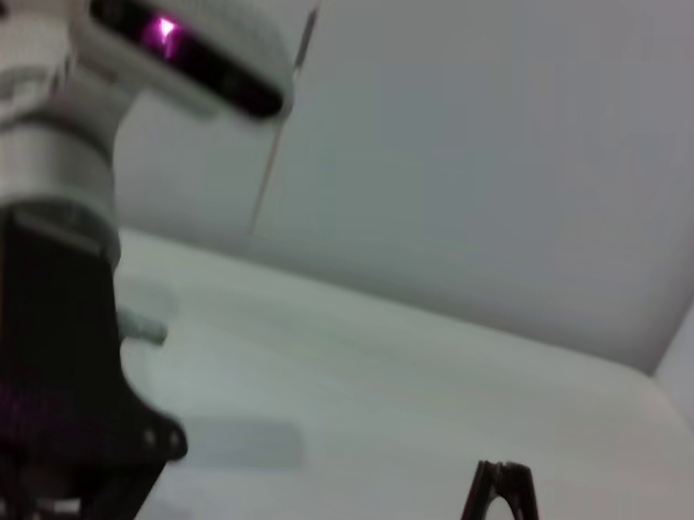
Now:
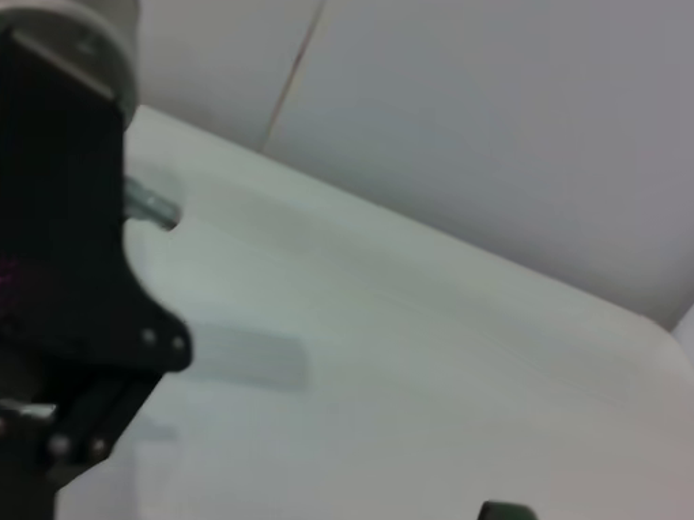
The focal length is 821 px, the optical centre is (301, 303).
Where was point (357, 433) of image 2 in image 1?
[355, 499]
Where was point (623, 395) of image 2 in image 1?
[608, 439]
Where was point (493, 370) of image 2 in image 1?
[479, 430]
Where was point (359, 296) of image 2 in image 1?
[348, 375]
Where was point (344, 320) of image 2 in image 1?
[335, 399]
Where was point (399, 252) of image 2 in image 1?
[382, 332]
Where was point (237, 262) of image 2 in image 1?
[232, 358]
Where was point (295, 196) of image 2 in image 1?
[281, 293]
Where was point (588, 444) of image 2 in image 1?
[576, 487]
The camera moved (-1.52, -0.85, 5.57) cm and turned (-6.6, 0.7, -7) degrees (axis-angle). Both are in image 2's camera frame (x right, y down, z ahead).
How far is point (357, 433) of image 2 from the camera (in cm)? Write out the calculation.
Same point in image 1: (355, 499)
Lens distortion: small
With the camera's turn undone = (355, 499) rotated by (6.6, -0.7, 7) degrees = (326, 406)
Shift in x = 326 - 357 = -31 px
Pixels from centre = 326 - 301 = 25 px
Depth = (focal length * move right - pixels from centre * move ahead) / shift = (821 * (-1.52) - 25 * 5.57) / (-31) = (-1247.92 - 139.25) / (-31) = -1387.17 / (-31) = 44.7 cm
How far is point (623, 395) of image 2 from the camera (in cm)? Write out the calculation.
Same point in image 1: (608, 439)
Lens distortion: small
With the camera's turn undone = (608, 439) rotated by (6.6, -0.7, 7) degrees = (579, 378)
Shift in x = 579 - 623 = -44 px
Pixels from centre = 579 - 301 = 278 px
Depth = (focal length * move right - pixels from centre * move ahead) / shift = (821 * (-1.52) - 278 * 5.57) / (-44) = (-1247.92 - 1548.46) / (-44) = -2796.38 / (-44) = 63.6 cm
